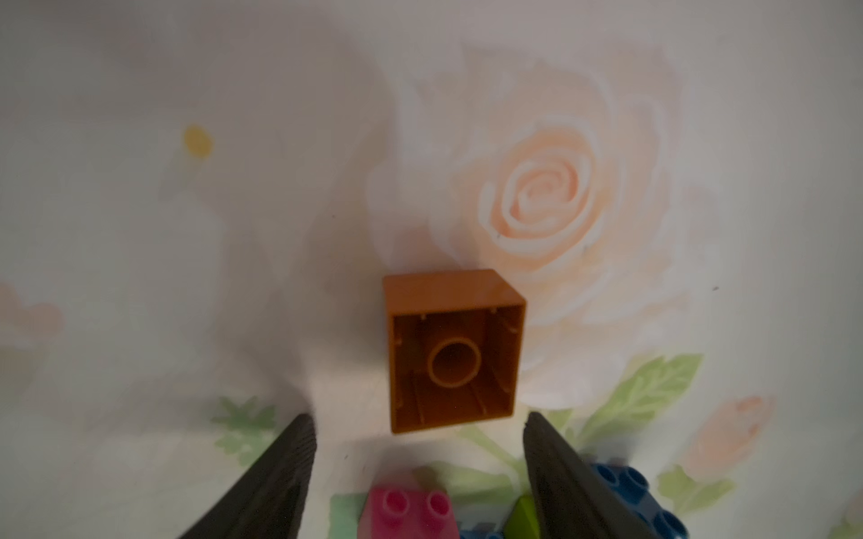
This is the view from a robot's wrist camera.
Q1. Distance, please: fingertips to the brown-orange hollow plastic brick seen at (451, 391). Report lengths in mm. Just the number.
A1. 23

Q2. What left-right shift would put the TCP in line with the small pink plastic brick seen at (400, 513), in mm? Just the number. Count left as positive.
A2. 8

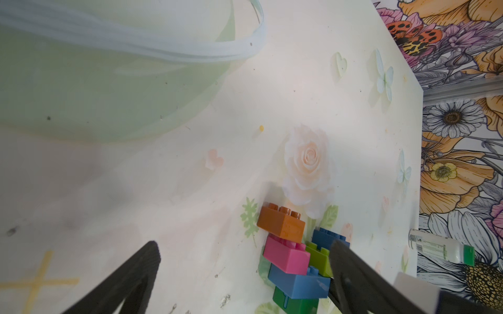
Q3. Distance, please: fingertips to the pink cube-like brick seen at (285, 253). Report lengths in mm. Just the number.
A3. 87

Q4. What left-right shift would put the TCP in line with the brown-orange hollow plastic brick seen at (280, 221), in mm? Just the number. Use signs: + is left.
A4. -31

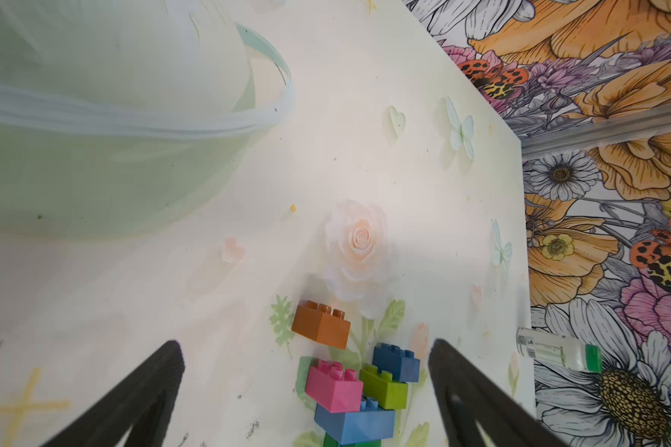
Q5. Distance, please: fingertips to the brown-orange hollow plastic brick seen at (320, 323). Report lengths in mm. Just the number.
A5. 96

Q6. What left-right shift would put the TCP in line with the pink cube-like brick seen at (332, 384), in mm? Just the number. Positive means left.
A6. -18

